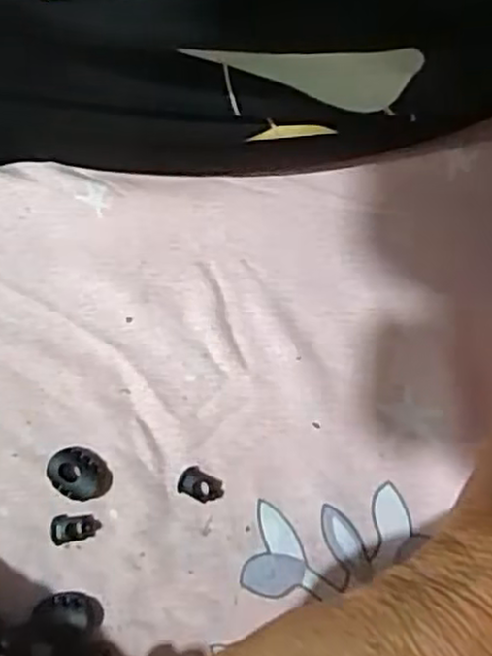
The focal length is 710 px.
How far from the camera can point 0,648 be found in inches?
10.66

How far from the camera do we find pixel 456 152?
0.309 m

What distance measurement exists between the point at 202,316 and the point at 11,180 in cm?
10.0

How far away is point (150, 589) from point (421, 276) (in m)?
0.167

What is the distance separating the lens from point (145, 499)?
0.284 meters

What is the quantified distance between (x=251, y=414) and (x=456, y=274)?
0.104m

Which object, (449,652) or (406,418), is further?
(406,418)

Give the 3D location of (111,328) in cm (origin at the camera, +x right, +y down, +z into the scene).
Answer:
(-5.6, 0.0, 29.1)

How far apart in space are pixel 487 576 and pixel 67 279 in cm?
18.9

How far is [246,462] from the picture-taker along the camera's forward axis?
28.9cm

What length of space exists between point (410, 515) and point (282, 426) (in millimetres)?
60

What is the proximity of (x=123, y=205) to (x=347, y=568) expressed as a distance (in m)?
0.172

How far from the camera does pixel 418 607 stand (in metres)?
0.186

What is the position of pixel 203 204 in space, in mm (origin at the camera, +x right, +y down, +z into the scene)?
(-19, -54, 299)

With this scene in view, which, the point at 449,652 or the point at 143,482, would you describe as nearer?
the point at 449,652

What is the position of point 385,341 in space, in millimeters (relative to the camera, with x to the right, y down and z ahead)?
(57, 4, 296)

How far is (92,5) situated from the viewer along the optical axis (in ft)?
0.647

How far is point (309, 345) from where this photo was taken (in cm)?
29.4

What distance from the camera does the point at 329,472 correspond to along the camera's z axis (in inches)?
11.40

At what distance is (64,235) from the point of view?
0.292 m
